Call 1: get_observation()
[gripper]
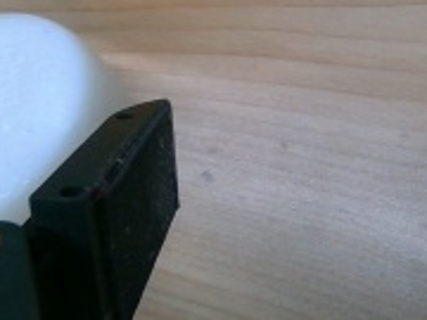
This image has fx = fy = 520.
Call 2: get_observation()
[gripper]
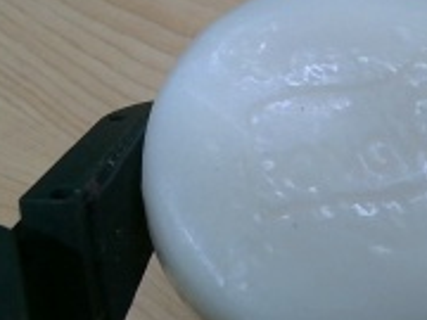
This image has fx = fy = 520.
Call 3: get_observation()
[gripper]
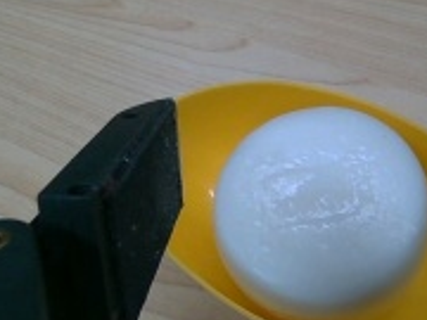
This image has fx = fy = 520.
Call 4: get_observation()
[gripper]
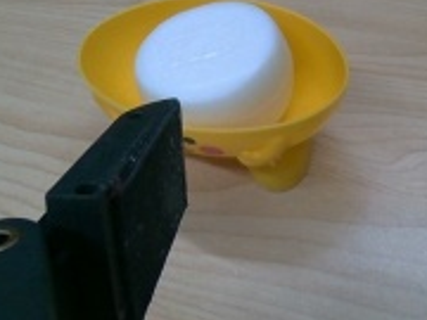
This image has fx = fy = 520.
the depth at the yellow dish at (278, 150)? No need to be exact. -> 203 mm
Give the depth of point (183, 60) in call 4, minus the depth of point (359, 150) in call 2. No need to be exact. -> 143 mm
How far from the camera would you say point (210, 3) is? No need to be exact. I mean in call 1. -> 176 mm
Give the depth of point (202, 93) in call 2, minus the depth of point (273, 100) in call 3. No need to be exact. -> -102 mm
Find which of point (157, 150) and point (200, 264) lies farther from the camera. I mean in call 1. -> point (200, 264)
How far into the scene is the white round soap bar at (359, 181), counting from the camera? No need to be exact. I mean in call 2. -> 69 mm
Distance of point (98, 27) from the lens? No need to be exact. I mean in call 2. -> 252 mm
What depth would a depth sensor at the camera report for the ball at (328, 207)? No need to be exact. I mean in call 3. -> 145 mm
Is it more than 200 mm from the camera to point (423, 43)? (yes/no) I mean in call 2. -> no
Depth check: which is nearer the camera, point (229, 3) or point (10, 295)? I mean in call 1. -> point (10, 295)
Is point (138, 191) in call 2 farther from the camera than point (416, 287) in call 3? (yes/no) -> no
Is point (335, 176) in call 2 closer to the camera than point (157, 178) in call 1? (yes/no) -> yes
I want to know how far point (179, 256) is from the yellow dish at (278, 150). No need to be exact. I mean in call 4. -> 70 mm
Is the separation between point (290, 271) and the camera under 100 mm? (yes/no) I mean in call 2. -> yes
